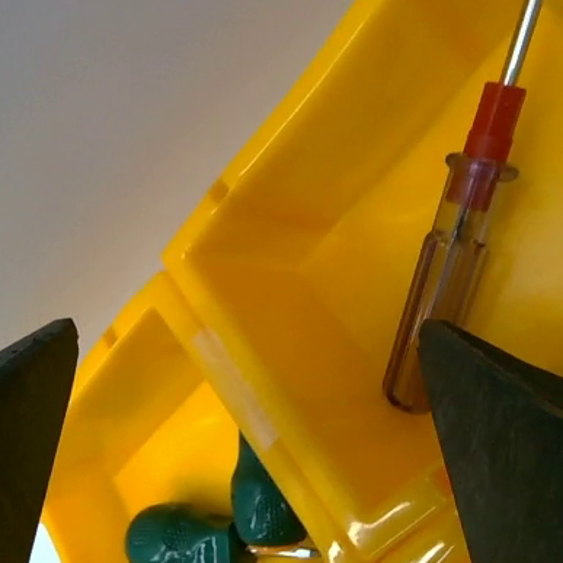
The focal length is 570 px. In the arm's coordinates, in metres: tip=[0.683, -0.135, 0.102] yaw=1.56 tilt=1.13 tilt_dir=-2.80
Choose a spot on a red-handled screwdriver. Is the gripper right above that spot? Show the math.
Red-handled screwdriver: pixel (464, 245)
Spot straight below the gripper: (387, 339)
Offset right in the picture ≈ 0.036 m
Offset up in the picture ≈ 0.031 m
Picture right, in the arm's axes = (cos(yaw), sin(yaw)) = (cos(1.56), sin(1.56)) = (0.011, 1.000)
Picture up, in the arm's axes = (-sin(yaw), cos(yaw)) = (-1.000, 0.011)
Move = offset right · picture right + offset up · picture up = 0.036 · (0.011, 1.000) + 0.031 · (-1.000, 0.011) = (-0.031, 0.036) m
Goal = tip + move = (0.683, -0.135) + (-0.031, 0.036) = (0.652, -0.099) m
Length of the move = √((-0.031)² + 0.036²) = 0.048 m
Lined up (within 0.02 m)? 0.048 ≥ 0.02, so no
